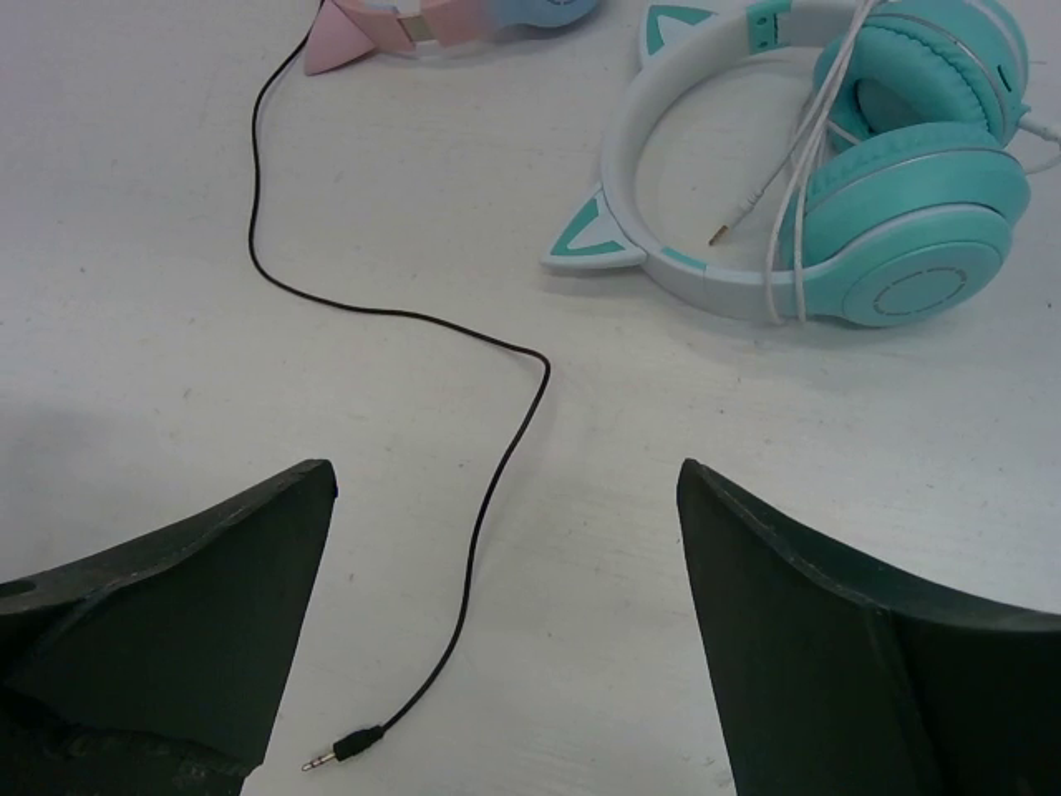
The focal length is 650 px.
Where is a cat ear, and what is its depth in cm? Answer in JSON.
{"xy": [591, 244], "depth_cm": 31.0}
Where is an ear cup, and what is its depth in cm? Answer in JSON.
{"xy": [934, 58], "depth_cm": 25.3}
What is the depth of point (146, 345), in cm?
36.8
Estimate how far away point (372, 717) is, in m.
0.278
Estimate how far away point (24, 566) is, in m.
0.334
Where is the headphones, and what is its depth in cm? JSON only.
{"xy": [901, 224], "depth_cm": 23.6}
